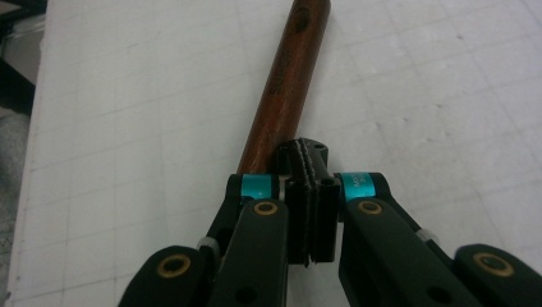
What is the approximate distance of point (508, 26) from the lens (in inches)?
4.66

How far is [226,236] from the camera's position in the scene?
0.07m

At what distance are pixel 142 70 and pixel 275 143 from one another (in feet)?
0.31

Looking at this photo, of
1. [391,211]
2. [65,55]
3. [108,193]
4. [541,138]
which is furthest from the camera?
[65,55]

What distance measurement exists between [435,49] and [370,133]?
5.0 centimetres

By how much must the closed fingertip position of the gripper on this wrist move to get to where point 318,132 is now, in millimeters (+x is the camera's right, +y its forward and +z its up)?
(11, 5, 15)

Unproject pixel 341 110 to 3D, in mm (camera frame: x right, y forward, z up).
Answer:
(30, 118, 18)

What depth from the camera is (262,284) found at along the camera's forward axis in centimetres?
4.7

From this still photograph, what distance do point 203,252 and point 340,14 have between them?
127 millimetres

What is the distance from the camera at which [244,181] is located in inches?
3.26

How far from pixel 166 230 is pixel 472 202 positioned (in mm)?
117

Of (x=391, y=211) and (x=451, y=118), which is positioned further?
(x=451, y=118)

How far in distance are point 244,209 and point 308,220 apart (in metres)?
0.02

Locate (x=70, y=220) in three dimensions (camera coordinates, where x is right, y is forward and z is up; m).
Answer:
(-0.090, 0.125, -0.031)

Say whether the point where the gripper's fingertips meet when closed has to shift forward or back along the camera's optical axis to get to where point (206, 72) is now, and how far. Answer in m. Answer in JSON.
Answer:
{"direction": "forward", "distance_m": 0.026}

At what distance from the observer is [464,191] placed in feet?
0.33

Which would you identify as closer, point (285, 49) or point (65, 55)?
point (285, 49)

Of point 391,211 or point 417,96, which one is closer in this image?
point 391,211

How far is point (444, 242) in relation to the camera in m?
0.10

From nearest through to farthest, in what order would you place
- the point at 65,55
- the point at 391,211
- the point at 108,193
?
the point at 391,211 < the point at 108,193 < the point at 65,55

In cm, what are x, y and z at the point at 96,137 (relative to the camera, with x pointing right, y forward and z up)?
(-8.7, 13.8, 0.8)

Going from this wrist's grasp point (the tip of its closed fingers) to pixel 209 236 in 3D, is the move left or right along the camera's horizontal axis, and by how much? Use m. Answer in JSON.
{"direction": "left", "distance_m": 0.025}

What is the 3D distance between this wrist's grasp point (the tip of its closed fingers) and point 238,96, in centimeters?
4.5

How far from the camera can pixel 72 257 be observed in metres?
0.12

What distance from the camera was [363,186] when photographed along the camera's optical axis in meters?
0.08

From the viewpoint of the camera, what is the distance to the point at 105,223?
0.398 feet
